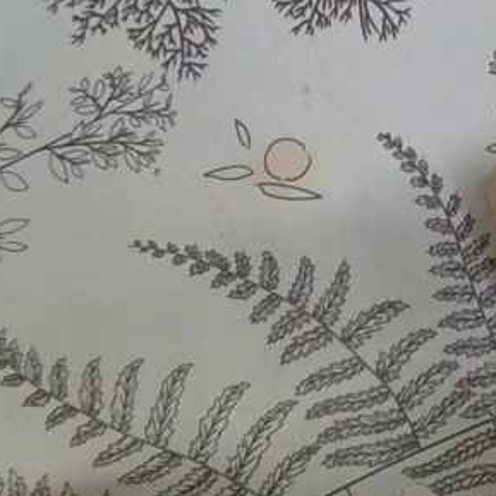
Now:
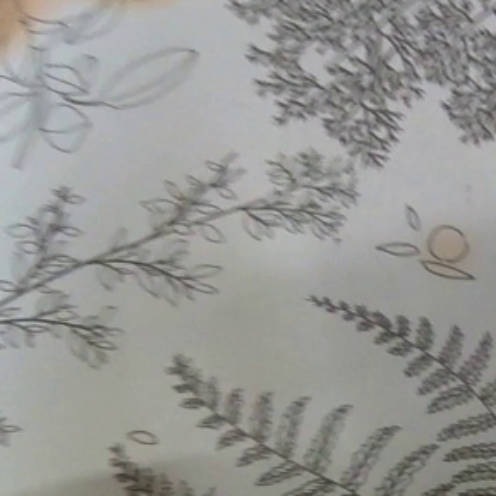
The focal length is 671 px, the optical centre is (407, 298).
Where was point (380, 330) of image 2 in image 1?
[216, 272]
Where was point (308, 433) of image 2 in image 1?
[145, 401]
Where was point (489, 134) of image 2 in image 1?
[325, 19]
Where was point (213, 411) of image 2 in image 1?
[37, 386]
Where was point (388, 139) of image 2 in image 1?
[205, 43]
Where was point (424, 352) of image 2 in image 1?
[270, 292]
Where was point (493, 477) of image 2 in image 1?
[365, 433]
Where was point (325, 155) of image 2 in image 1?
[133, 72]
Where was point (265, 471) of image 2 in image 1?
[101, 449]
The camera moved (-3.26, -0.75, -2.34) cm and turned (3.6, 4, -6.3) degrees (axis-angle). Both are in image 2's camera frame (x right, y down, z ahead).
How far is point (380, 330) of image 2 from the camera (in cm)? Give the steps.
Same point in image 1: (216, 272)
Lens distortion: small
Without the rotation = (216, 272) rotated by (-3.6, -4, 6.3) degrees = (166, 290)
Shift in x = 166 - 380 = -214 px
Pixels from centre = 166 - 407 = -241 px
Depth = (focal length * move right - pixels from centre * move ahead) / shift = (671 * (-3.26) - (-241) * (-2.34)) / (-214) = (-2187.46 - 563.94) / (-214) = -2751.4 / (-214) = 12.9 cm
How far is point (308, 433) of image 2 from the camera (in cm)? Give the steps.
Same point in image 1: (145, 401)
Lens distortion: small
Without the rotation = (145, 401) rotated by (-3.6, -4, 6.3) degrees = (74, 415)
Shift in x = 74 - 308 = -234 px
Pixels from centre = 74 - 407 = -333 px
Depth = (focal length * move right - pixels from centre * move ahead) / shift = (671 * (-3.26) - (-333) * (-2.34)) / (-234) = (-2187.46 - 779.22) / (-234) = -2966.68 / (-234) = 12.7 cm
